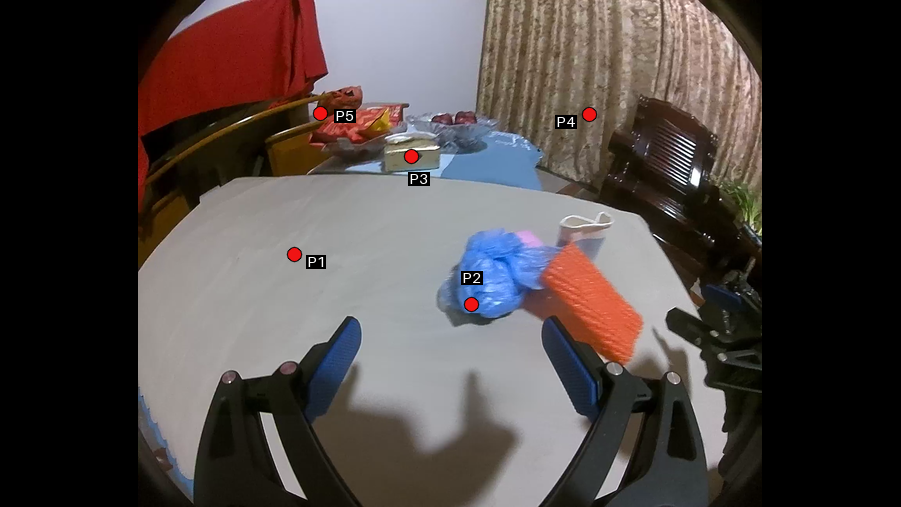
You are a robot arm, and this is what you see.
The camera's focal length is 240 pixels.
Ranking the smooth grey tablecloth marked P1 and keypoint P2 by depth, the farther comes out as the smooth grey tablecloth marked P1.
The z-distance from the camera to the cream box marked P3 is 465 mm.
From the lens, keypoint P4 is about 1509 mm away.
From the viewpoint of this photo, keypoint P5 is 1071 mm away.
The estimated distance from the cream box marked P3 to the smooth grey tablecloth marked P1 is 307 mm.
